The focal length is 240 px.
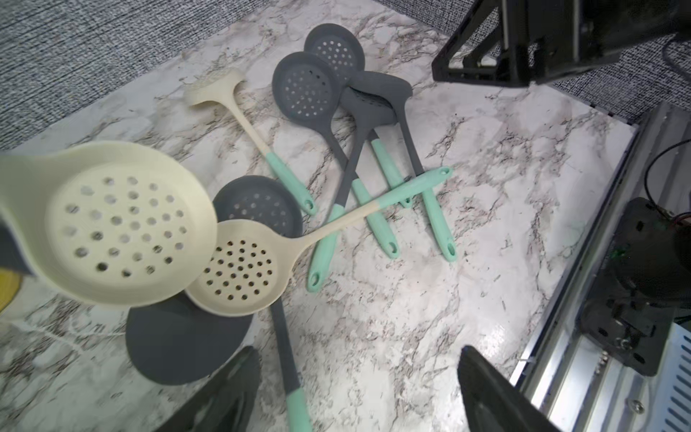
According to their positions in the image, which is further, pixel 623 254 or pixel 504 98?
pixel 504 98

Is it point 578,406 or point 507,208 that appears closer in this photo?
point 578,406

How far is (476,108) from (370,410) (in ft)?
1.362

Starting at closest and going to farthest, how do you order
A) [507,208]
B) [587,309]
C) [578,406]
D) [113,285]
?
[113,285] < [578,406] < [587,309] < [507,208]

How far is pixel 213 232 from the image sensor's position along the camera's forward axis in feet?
0.653

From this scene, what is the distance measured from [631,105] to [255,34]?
2.269 feet

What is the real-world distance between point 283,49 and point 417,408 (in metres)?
0.553

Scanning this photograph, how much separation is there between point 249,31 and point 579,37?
0.540 m

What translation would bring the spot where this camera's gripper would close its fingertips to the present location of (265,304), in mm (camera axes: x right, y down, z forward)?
(-87, 28, 144)

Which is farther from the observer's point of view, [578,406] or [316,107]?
[316,107]

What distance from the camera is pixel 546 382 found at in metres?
0.240

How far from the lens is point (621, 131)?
0.369m

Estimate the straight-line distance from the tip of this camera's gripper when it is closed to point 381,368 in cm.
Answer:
17.7

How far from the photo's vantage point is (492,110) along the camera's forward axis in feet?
1.265

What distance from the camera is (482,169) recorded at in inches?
13.41

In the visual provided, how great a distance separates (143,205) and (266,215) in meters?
0.123

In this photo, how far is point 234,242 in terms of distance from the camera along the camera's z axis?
26.6 centimetres

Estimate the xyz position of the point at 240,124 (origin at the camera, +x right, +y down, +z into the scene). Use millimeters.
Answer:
(-161, -128, 344)

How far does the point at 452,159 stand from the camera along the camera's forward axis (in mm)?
349

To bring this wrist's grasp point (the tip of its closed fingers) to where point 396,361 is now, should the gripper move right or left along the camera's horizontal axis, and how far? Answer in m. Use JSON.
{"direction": "right", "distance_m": 0.044}

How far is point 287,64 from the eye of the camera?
1.168 feet

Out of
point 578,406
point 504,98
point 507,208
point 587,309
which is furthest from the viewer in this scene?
point 504,98

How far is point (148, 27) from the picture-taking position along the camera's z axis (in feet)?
1.378

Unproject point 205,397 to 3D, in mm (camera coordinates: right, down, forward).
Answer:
(-41, 46, 66)

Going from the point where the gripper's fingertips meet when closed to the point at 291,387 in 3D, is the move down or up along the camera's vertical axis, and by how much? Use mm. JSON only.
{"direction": "down", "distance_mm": 97}

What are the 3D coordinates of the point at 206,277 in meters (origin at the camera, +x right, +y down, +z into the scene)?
(-0.145, 0.053, 0.237)

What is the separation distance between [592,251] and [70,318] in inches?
23.78
